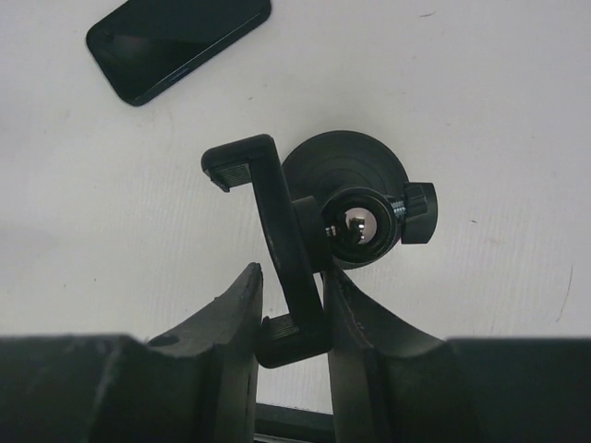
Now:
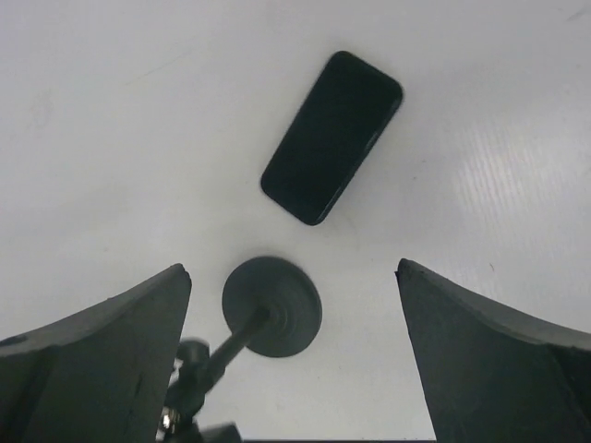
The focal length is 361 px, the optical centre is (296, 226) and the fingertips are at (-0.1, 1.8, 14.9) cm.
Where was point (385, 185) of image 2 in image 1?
[221, 95]
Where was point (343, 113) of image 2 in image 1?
out of view
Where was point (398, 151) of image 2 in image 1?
[246, 66]
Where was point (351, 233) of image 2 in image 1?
[167, 132]
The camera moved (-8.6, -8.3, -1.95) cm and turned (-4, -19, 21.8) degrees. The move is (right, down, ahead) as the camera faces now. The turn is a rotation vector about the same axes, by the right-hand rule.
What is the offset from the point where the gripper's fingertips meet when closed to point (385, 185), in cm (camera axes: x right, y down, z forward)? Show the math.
Match in image 1: (221, 95)
Lens distortion: small
Corrected for the turn = (221, 95) rotated by (4, 19, -21.8) degrees = (291, 86)
Parallax in y = 86 - 185 = -99 px
Pixels from centre = 86 - 226 = -140 px
Depth = (focal length · move down - pixels from centre · move ahead) / parallax = (361 · (-8.3) - (-140) · (-1.95)) / (-99) = (-2996.3 - 273) / (-99) = -3269.3 / (-99) = 33.0 cm
Right of the camera = (x - centre x) · depth / focal length = (385 - 296) · 33.0 / 361 = 8.1 cm
Down from the camera = (y - centre y) · depth / focal length = (185 - 226) · 33.0 / 361 = -3.7 cm
From the fingertips = (right, down, depth) - fingertips = (8.1, -3.7, 33.0) - (-0.1, 1.8, 14.9) = (8.2, -5.5, 18.1) cm
If I closed now, would that point be between the fingertips? no
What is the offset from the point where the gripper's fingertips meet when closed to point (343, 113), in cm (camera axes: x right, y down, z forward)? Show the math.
Match in image 1: out of view, so can't triangulate
Depth by eye ≈ 31.9 cm
Right of the camera = (x - centre x) · depth / focal length = (343 - 296) · 31.9 / 361 = 4.2 cm
Down from the camera = (y - centre y) · depth / focal length = (113 - 226) · 31.9 / 361 = -10.0 cm
From the fingertips = (right, down, depth) - fingertips = (4.2, -10.0, 31.9) - (-0.1, 1.8, 14.9) = (4.3, -11.8, 17.0) cm
If I closed now, would that point be between the fingertips? no
